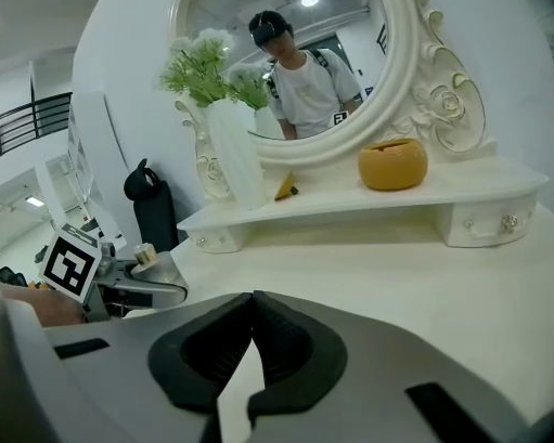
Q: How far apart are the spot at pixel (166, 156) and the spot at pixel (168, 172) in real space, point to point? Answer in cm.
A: The spot at pixel (166, 156) and the spot at pixel (168, 172) are 7.9 cm apart.
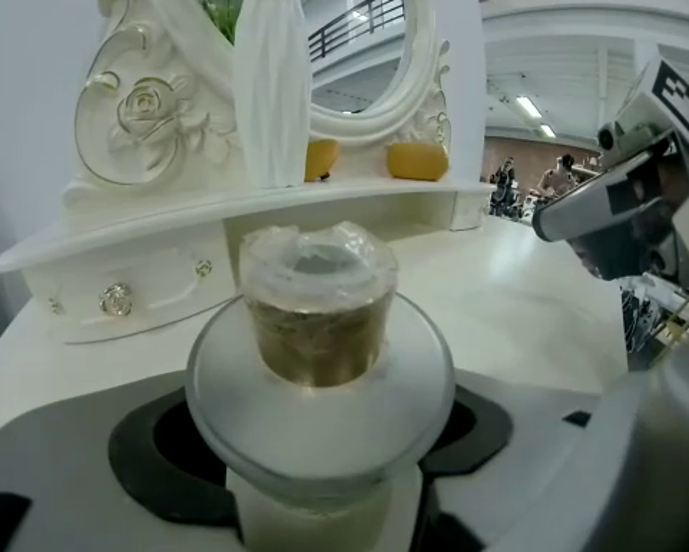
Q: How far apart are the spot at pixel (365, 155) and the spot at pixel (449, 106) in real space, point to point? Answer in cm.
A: The spot at pixel (365, 155) and the spot at pixel (449, 106) are 34.8 cm apart.
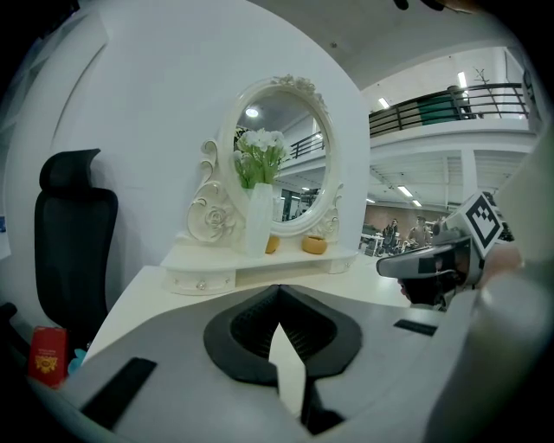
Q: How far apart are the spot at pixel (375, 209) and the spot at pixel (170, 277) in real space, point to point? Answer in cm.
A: The spot at pixel (375, 209) and the spot at pixel (170, 277) are 647.7 cm apart.
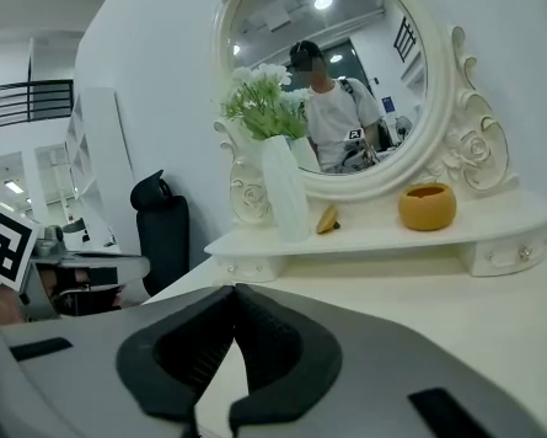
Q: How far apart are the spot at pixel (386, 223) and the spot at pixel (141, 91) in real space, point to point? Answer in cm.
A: The spot at pixel (386, 223) and the spot at pixel (141, 91) are 120.1 cm apart.
